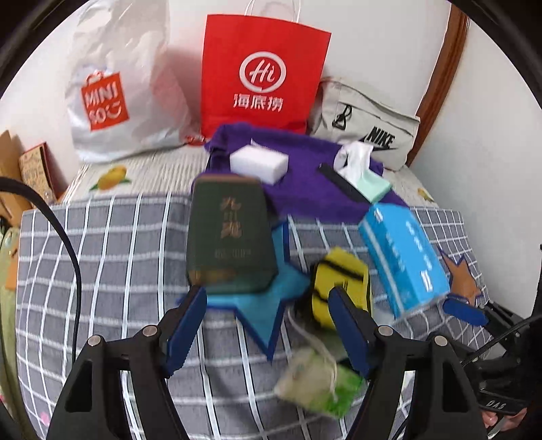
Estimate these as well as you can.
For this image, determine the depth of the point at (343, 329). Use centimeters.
Around 8.7 cm.
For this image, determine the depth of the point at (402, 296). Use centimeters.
Around 21.2 cm.
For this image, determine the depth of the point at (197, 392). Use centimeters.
Around 13.6 cm.
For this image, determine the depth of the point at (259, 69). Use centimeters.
Around 29.1 cm.
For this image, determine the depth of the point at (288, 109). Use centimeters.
Around 36.5 cm.
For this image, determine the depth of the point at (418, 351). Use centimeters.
Around 5.6 cm.
